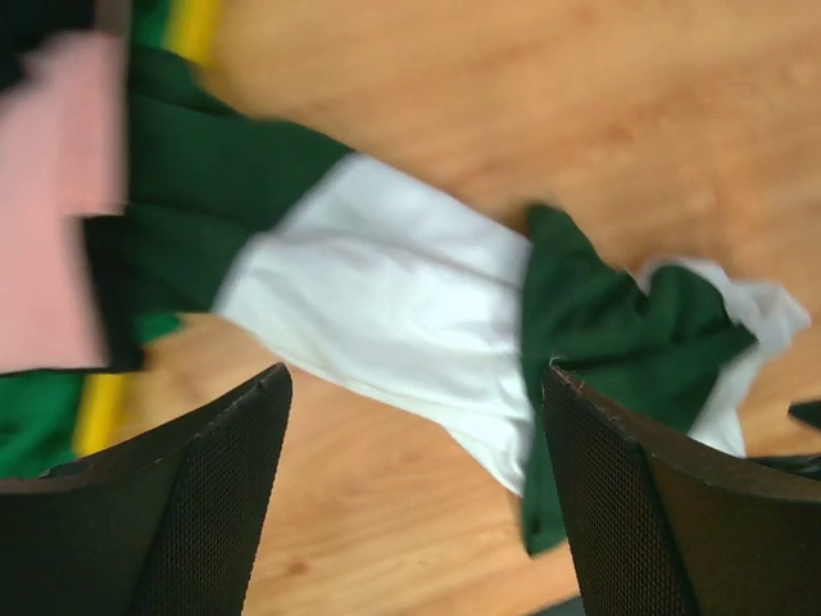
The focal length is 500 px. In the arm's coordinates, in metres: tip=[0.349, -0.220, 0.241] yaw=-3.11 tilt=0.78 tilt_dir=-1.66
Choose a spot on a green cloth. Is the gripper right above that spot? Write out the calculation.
Green cloth: at (654, 352)
Going straight down, the gripper lands at: (384, 315)
Offset right in the image ≈ 0.187 m
Offset up in the image ≈ -0.025 m
Image right, in the arm's axes = (cos(yaw), sin(yaw)) = (cos(-3.11), sin(-3.11)) = (-1.000, -0.032)
Image up, in the arm's axes = (-sin(yaw), cos(yaw)) = (0.032, -1.000)
Move = offset right × image right + offset up × image up = 0.187 × (-1.000, -0.032) + (-0.025) × (0.032, -1.000) = (-0.188, 0.019) m
Goal = tip + move = (0.349, -0.220) + (-0.188, 0.019) = (0.161, -0.201) m
Distance to move = √((-0.188)² + 0.019²) = 0.189 m
Lined up (within 0.02 m)? 0.189 ≥ 0.02, so no
